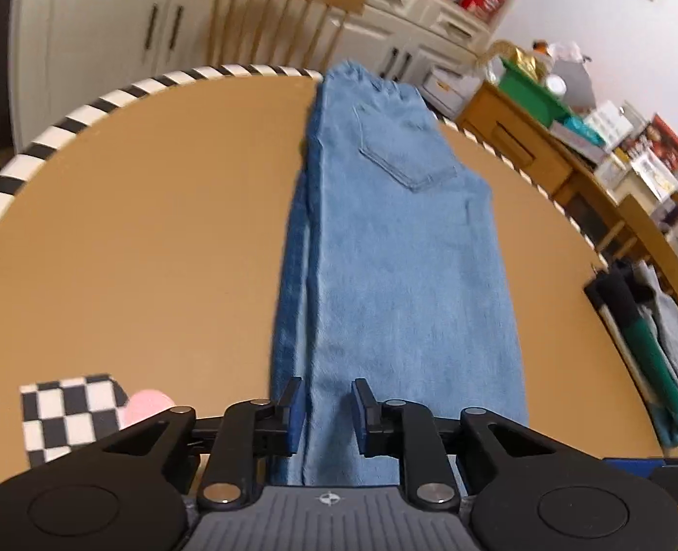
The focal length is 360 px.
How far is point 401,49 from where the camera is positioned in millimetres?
1205

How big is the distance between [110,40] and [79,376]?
1017 mm

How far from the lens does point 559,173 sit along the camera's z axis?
35.98 inches

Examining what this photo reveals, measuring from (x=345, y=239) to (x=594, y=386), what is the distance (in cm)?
31.8

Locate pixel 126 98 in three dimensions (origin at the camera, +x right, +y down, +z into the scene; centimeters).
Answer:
(-22.2, -19.2, 30.8)

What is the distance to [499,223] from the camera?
0.442 meters

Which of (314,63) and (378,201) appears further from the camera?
(314,63)

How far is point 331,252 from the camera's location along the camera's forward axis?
246mm

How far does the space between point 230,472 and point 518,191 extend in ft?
2.068

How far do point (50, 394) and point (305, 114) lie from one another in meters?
0.389

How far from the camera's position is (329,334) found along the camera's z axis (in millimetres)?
208

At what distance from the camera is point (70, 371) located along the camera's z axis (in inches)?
5.69

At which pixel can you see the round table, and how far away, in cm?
(141,233), 21.7 cm

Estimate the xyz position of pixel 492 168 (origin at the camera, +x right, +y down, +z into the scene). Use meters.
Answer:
(0.263, -0.187, 0.576)

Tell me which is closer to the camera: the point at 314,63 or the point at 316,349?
the point at 316,349

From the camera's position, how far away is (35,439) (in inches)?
4.54

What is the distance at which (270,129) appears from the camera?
358 mm

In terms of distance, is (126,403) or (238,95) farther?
(238,95)
